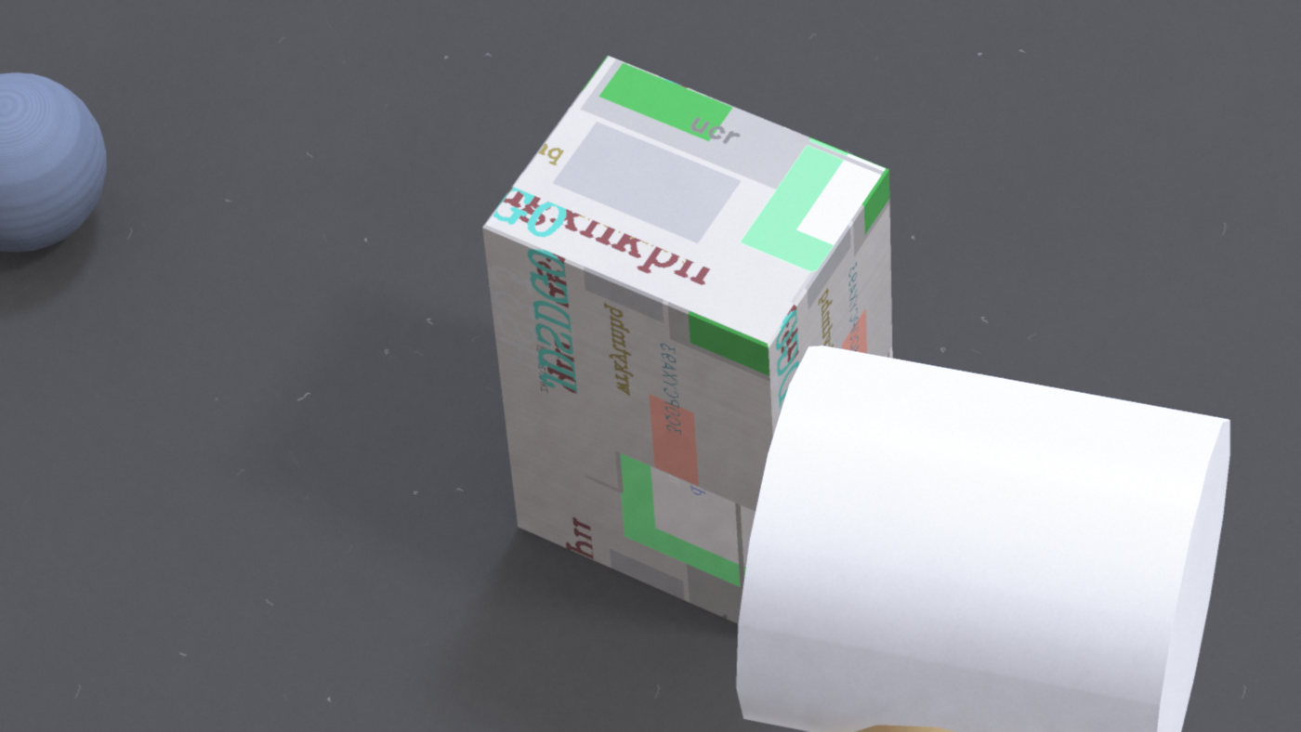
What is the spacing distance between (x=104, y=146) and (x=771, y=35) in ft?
0.729

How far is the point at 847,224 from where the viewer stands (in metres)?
1.485

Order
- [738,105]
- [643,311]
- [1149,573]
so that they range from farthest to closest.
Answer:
[738,105], [643,311], [1149,573]

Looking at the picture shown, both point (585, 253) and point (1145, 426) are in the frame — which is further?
point (585, 253)

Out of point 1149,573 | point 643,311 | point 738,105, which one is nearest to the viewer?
point 1149,573

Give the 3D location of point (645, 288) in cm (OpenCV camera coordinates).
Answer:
(-0.1, -2.2, 147.5)

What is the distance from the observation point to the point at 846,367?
0.931 meters

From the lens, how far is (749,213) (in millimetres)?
1489

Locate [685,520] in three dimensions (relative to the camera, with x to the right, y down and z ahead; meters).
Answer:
(0.010, 0.046, 1.555)

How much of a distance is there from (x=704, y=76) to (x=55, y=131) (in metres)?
0.215

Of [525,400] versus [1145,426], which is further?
[525,400]

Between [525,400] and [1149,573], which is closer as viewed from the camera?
[1149,573]

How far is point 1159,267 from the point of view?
1.659m

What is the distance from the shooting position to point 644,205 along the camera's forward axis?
4.896 ft

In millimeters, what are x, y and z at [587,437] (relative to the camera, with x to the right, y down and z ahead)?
(-18, 21, 1548)

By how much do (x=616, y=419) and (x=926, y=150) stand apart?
205 mm

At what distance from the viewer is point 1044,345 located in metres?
1.643

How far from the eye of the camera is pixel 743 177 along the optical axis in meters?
1.497

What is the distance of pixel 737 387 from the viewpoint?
1.485m

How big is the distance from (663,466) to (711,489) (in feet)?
0.053

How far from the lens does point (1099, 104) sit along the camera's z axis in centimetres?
169.9

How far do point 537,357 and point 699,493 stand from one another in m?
0.062

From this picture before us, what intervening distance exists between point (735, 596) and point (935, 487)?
0.667 meters
